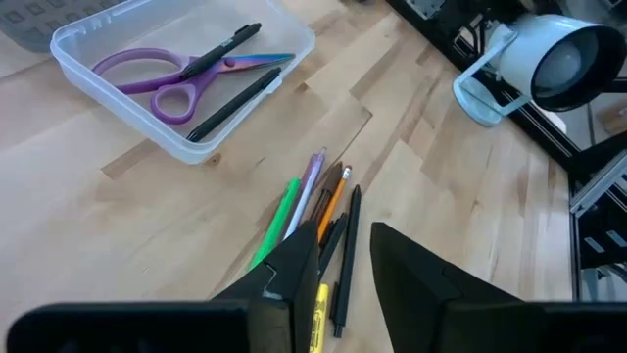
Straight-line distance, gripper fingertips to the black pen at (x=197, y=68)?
About 26.8 centimetres straight-line.
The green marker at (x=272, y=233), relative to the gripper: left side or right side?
Left.
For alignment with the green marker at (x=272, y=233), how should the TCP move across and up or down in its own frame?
Shift 5.0 centimetres left and 8.6 centimetres down.
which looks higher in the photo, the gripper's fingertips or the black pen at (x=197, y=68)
In the photo, the black pen at (x=197, y=68) appears higher than the gripper's fingertips.
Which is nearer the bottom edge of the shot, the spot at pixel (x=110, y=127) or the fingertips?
The fingertips are nearer the bottom of the shot than the spot at pixel (x=110, y=127).
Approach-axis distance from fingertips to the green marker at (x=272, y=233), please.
About 15.5 centimetres, forward only.
